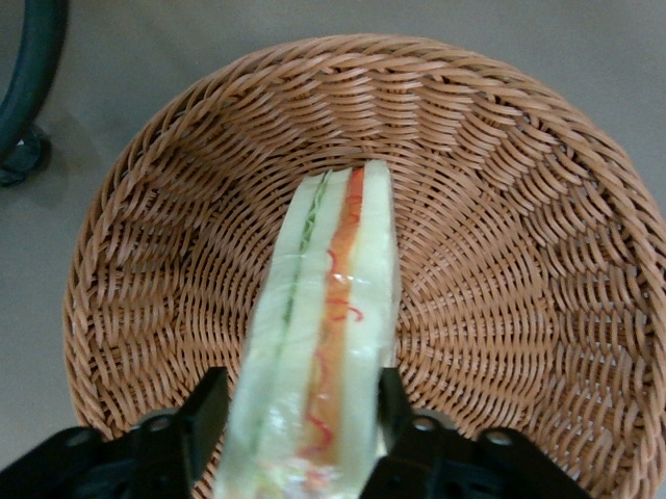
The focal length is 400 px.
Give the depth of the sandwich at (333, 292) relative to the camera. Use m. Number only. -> 0.16
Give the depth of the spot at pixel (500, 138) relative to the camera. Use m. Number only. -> 0.19
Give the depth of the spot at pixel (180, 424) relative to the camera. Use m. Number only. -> 0.11
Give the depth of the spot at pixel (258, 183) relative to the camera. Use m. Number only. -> 0.23
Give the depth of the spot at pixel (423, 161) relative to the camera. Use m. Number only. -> 0.21
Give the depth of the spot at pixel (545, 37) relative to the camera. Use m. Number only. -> 0.22
